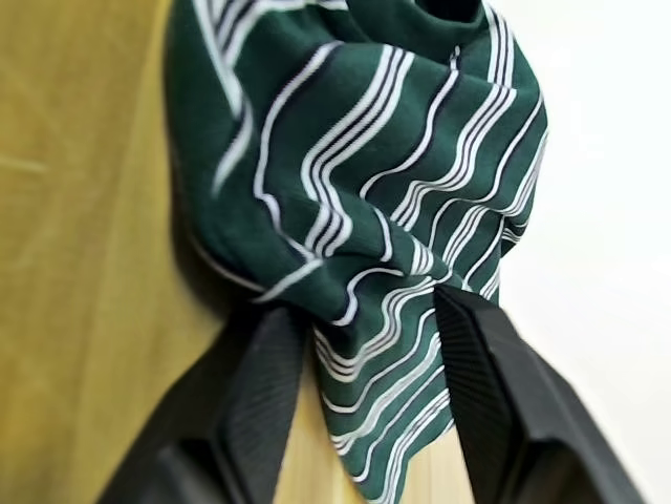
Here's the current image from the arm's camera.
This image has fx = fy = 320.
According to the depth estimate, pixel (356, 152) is 91 millimeters from the camera.
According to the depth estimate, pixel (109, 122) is 72 millimeters from the camera.
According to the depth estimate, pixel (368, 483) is 164 millimeters from the camera.
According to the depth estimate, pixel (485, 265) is 164 millimeters from the camera.
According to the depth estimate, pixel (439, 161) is 109 millimeters from the camera.
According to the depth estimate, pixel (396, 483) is 182 millimeters from the camera.
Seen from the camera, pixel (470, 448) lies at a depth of 72 millimeters.
